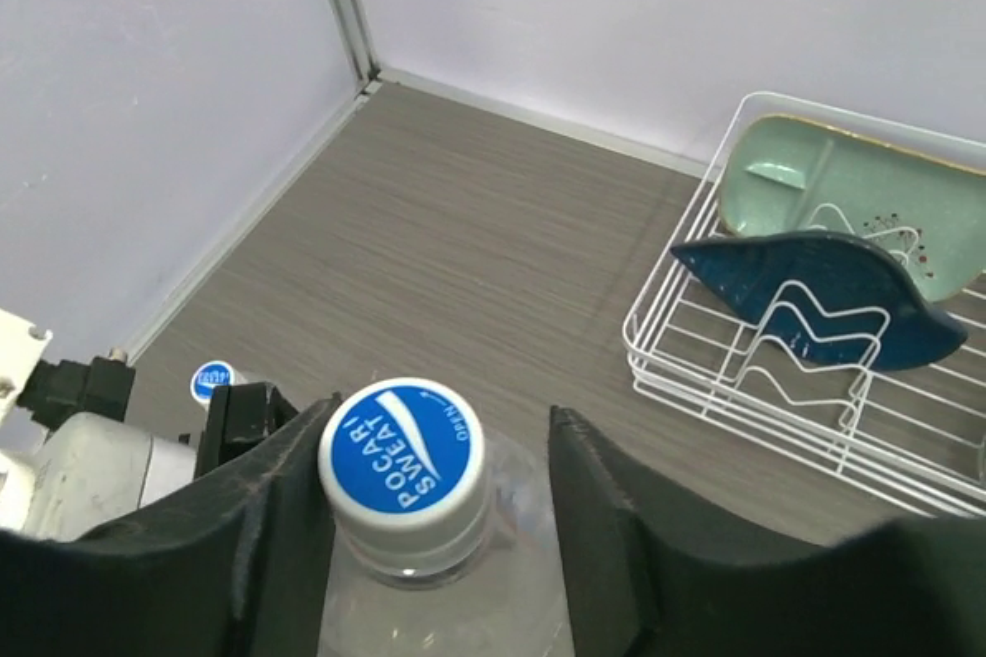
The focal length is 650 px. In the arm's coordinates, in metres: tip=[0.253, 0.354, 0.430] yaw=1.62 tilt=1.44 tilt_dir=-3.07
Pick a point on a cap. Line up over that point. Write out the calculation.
Cap: at (402, 449)
Where the gripper would land: (539, 652)
Offset right in the picture: about -0.002 m
Offset up in the picture: about -0.020 m (measured in the arm's xy plane; from this camera angle, the point appears above the landing spot)
Picture right, in the arm's axes = (cos(yaw), sin(yaw)) = (cos(1.62), sin(1.62)) = (-0.049, 0.999)
Picture up, in the arm's axes = (-sin(yaw), cos(yaw)) = (-0.999, -0.049)
Move = offset right * picture right + offset up * picture up = -0.002 * (-0.049, 0.999) + (-0.020) * (-0.999, -0.049) = (0.020, -0.001) m
Target = tip + move = (0.253, 0.354) + (0.020, -0.001) = (0.273, 0.353) m
Distance to move = sqrt(0.020^2 + (-0.001)^2) = 0.02002 m
Lined up before the move (within 0.02 m)? 0.02002 >= 0.02, so no
